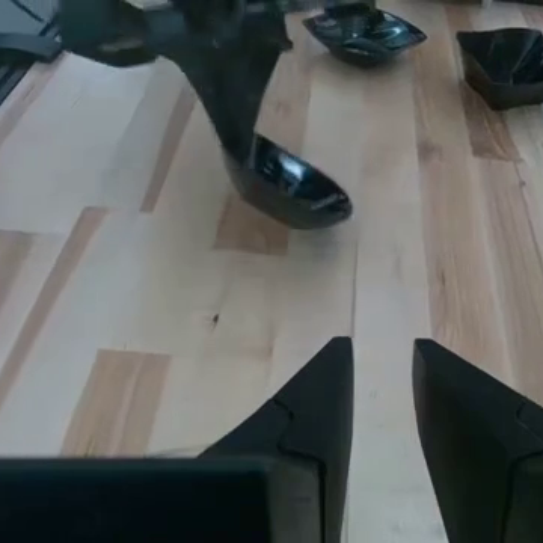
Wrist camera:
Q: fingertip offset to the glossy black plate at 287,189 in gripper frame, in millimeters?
left 40 mm, up 3 mm, forward 188 mm
